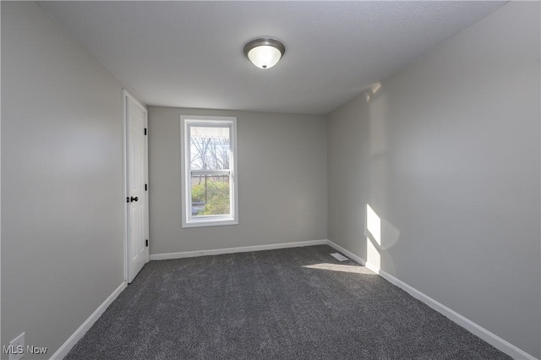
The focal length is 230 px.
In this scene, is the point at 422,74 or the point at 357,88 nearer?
the point at 422,74

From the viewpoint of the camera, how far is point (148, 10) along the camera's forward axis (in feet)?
4.95

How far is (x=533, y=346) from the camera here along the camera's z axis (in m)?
1.44

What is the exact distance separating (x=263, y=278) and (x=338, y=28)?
8.74ft

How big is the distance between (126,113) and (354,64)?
2.58m

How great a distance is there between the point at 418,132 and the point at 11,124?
3.03 m

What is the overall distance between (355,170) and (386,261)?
126cm

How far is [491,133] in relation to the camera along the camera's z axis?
164 centimetres

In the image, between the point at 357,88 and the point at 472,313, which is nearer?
the point at 472,313

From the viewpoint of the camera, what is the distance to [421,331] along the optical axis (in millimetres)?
1821

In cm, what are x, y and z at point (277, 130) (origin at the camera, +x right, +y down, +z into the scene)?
(12, -85, 395)

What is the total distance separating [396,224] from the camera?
8.36 feet

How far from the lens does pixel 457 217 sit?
1.89m

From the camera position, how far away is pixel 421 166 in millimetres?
2215

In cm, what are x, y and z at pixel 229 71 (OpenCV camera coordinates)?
(-43, -113, 238)

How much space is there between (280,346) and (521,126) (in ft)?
7.31

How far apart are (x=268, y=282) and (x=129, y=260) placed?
5.48ft

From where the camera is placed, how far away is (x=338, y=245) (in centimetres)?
380

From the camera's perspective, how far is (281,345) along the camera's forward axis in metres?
1.71

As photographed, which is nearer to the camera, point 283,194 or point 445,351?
point 445,351

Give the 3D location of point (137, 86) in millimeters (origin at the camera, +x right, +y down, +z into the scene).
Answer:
(-1594, -1119, 2740)

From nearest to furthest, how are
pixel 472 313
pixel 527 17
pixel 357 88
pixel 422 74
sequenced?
pixel 527 17, pixel 472 313, pixel 422 74, pixel 357 88

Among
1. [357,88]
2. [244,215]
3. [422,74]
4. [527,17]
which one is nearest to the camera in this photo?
[527,17]
